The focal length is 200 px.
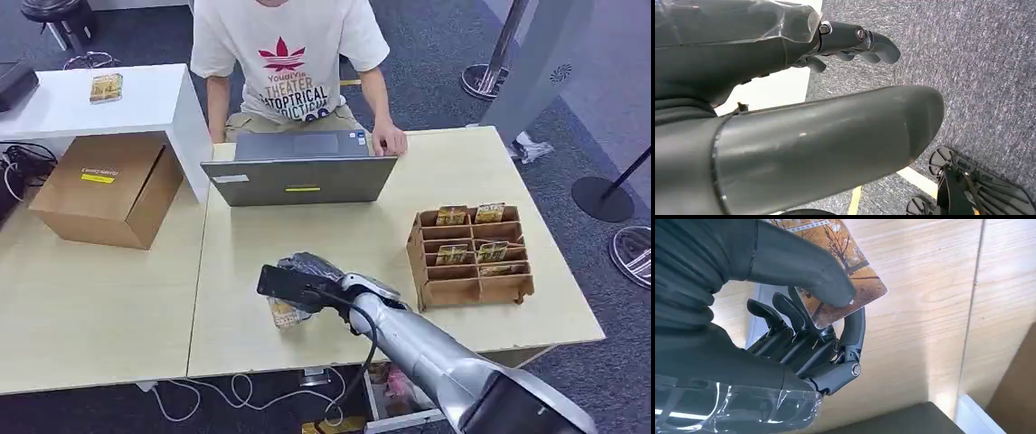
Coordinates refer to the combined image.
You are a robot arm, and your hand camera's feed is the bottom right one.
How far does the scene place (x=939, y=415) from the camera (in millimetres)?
304

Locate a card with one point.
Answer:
(846, 268)

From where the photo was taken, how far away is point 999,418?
39.0cm

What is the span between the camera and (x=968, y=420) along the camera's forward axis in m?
0.354
